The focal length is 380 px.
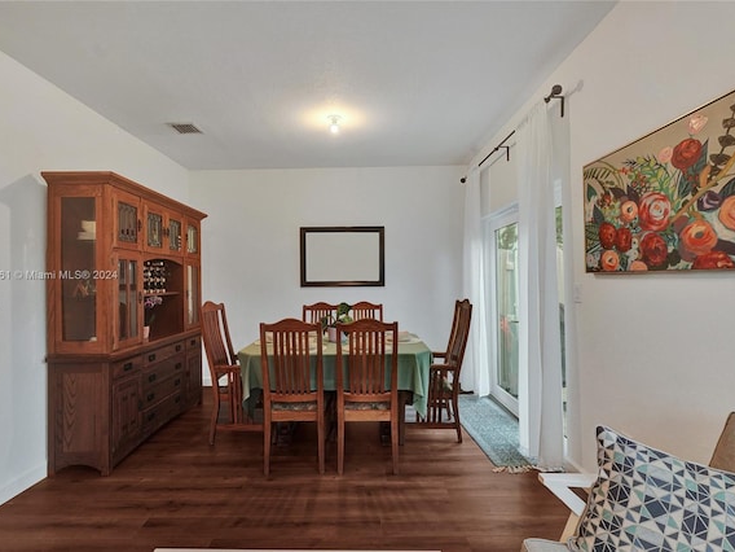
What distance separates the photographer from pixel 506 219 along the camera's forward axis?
3834 millimetres

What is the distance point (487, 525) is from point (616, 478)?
3.70 feet

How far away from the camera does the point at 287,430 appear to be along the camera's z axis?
3.04 meters

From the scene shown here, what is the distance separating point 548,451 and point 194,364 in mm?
3254

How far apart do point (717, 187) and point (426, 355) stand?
181 cm

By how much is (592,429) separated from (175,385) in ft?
10.9

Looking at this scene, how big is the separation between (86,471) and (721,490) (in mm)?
3382

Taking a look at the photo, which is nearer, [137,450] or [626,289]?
[626,289]

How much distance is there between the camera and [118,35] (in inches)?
84.4

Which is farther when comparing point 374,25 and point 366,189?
point 366,189

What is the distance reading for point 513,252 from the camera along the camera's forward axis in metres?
3.82

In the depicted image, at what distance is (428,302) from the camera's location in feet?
15.5

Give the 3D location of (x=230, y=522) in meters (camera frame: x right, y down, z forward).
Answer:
(-0.74, 1.33, 2.03)

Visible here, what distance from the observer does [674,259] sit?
5.33 ft

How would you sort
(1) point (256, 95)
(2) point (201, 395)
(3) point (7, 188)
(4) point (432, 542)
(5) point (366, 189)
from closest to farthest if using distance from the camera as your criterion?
(4) point (432, 542) < (3) point (7, 188) < (1) point (256, 95) < (2) point (201, 395) < (5) point (366, 189)

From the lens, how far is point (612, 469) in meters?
1.14

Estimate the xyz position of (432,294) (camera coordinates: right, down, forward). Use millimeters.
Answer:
(825, 236, 4737)

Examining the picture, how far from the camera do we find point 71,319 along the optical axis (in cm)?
258

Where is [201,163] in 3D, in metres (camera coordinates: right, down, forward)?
(-2.01, -1.36, 4.54)

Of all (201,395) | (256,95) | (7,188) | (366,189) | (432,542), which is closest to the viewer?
(432,542)

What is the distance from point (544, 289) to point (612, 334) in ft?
1.75

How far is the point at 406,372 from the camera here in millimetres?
2700

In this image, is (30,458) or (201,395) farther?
(201,395)
